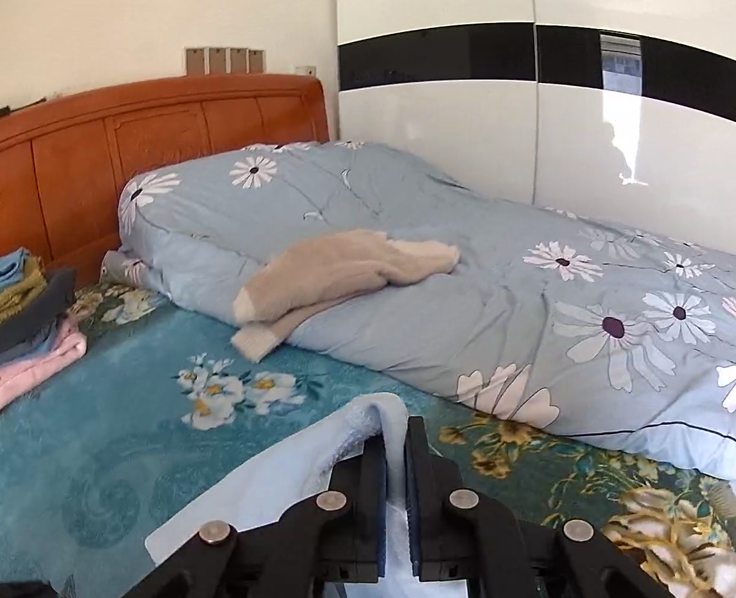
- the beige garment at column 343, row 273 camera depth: 56 centimeters
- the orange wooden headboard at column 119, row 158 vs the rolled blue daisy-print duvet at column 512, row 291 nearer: The rolled blue daisy-print duvet
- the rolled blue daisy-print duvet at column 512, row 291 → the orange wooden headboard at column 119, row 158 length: 118 centimeters
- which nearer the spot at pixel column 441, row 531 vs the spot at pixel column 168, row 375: The spot at pixel column 441, row 531
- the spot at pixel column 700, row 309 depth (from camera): 48 centimeters
